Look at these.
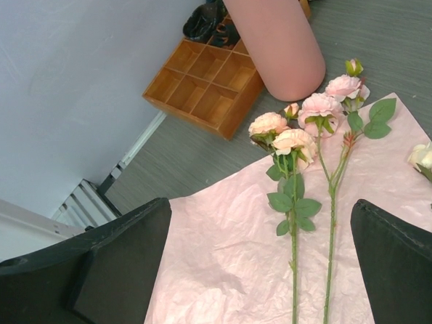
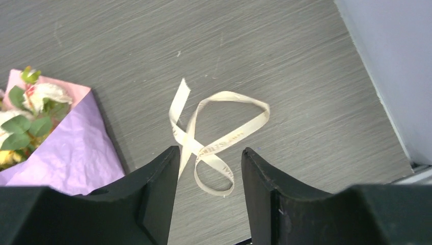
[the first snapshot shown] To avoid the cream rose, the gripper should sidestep left.
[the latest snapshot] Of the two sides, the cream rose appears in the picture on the left.
